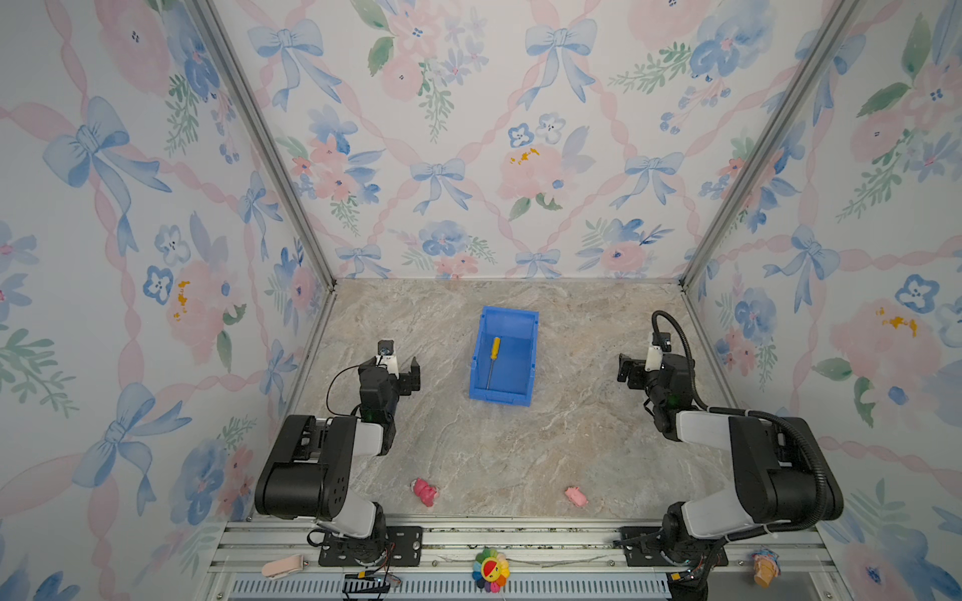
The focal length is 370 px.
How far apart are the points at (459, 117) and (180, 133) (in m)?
0.54
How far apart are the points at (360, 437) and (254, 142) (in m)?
0.74
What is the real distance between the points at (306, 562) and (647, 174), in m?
1.18
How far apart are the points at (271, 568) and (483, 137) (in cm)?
101.6
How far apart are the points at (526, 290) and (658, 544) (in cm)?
74.4
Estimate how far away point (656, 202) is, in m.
1.04
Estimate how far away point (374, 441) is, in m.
0.66
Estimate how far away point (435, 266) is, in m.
1.22
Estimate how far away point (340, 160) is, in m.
0.95
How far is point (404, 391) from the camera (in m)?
0.87
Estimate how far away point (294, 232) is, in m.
1.06
